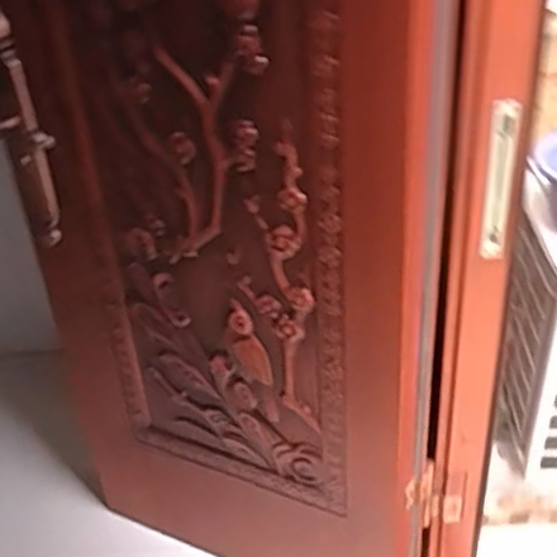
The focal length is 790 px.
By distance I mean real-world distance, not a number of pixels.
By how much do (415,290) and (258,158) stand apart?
1.052 feet

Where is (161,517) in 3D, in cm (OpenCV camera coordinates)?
(-29.8, 60.8, 197.0)

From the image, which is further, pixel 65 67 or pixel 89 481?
pixel 89 481

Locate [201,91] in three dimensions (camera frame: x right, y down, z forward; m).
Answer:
(-0.111, -0.269, 1.163)

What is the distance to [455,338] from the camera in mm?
1317

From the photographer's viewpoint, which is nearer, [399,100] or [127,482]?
[399,100]

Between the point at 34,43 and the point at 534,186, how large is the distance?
1.065m

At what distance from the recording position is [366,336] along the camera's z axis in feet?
4.191

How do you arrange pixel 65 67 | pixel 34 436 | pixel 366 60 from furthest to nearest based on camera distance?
pixel 34 436
pixel 65 67
pixel 366 60

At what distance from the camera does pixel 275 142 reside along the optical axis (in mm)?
1149

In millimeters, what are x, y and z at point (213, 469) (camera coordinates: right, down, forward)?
(-144, 421, 1711)

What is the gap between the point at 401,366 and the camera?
4.299 ft

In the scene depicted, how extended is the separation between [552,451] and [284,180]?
3.200 ft

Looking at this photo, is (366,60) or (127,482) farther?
(127,482)

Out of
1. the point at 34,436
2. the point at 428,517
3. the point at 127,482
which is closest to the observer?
the point at 428,517

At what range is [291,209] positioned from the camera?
3.937 feet

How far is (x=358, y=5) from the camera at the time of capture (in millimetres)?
1001

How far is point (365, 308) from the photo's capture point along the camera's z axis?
124.5 centimetres

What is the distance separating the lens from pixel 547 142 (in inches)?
69.68

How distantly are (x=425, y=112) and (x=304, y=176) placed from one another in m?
0.193

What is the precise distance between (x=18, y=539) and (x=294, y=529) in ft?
2.689

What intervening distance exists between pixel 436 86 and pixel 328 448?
67.7 cm

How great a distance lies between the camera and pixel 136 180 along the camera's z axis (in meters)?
1.337
